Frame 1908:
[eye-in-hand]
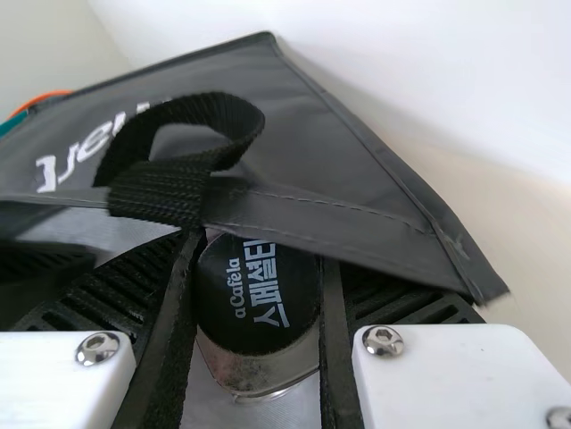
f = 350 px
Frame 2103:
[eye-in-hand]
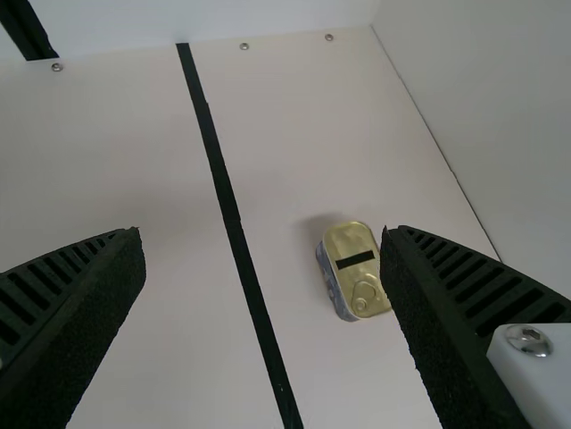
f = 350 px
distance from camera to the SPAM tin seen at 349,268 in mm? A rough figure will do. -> about 361 millimetres
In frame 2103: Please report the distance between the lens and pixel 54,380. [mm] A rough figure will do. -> about 68 millimetres
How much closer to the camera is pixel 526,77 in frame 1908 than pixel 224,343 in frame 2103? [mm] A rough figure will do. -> 77 millimetres
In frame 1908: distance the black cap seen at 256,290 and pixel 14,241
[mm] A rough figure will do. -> about 92 millimetres
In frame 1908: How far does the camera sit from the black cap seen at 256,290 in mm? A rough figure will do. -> about 99 millimetres
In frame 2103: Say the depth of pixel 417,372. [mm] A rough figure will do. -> about 371 millimetres
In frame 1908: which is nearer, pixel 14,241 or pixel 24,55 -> pixel 14,241
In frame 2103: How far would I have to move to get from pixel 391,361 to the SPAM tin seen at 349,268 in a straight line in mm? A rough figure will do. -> about 113 millimetres
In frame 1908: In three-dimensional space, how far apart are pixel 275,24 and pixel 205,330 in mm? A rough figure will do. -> about 391 millimetres
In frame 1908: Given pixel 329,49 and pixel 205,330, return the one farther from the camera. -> pixel 329,49
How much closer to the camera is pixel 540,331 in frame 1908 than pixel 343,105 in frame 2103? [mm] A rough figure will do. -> 242 millimetres
